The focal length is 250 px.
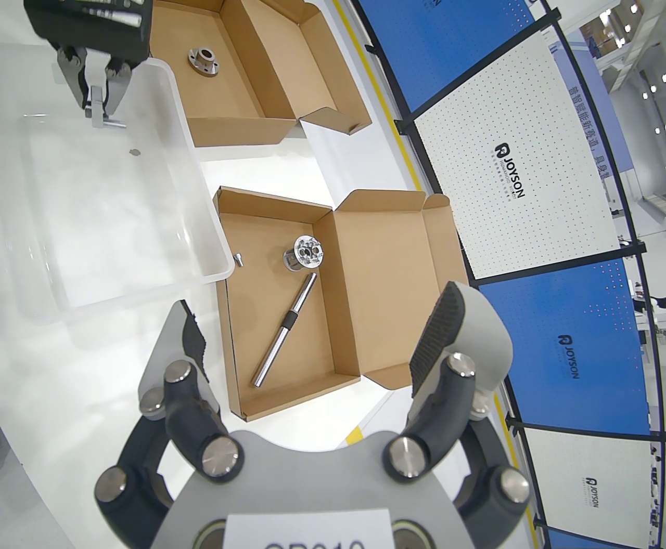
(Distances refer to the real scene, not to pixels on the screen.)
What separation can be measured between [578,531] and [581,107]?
3.269 m

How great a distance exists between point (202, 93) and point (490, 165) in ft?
6.279

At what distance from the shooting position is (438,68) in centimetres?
167.6

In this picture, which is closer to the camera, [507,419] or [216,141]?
[216,141]

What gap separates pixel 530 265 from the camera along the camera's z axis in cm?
173.6

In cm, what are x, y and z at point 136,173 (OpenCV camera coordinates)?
(-26.9, -14.5, 34.1)

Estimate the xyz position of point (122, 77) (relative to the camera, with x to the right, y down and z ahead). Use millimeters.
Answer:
(-205, -199, 228)

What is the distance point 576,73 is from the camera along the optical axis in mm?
1227

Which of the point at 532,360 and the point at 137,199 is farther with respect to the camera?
the point at 532,360

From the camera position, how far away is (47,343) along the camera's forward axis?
0.258 metres

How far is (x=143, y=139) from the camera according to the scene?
352 millimetres

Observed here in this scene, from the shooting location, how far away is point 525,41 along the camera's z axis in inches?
51.98

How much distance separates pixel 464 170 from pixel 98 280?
2145 millimetres

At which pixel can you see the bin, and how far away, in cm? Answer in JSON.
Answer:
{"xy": [209, 223], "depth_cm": 32.2}

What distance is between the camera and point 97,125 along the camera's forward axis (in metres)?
0.257

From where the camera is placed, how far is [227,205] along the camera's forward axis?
1.280ft

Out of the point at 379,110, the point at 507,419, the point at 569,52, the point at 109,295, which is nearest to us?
the point at 109,295

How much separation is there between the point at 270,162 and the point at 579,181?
6.257ft
